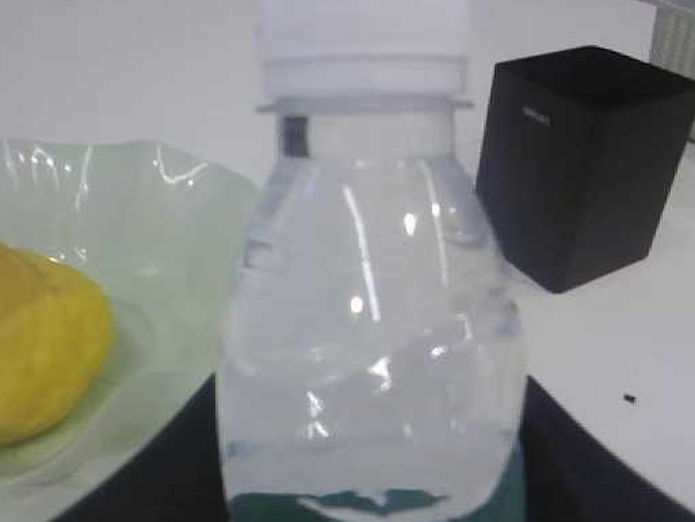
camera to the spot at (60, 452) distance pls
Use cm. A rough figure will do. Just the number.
25
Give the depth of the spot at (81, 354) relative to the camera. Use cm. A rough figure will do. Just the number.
25
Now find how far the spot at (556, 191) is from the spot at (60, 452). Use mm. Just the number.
239
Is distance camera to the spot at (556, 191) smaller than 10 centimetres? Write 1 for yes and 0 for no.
0
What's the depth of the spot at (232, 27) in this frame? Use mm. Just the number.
697
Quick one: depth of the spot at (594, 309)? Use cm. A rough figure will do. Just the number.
33
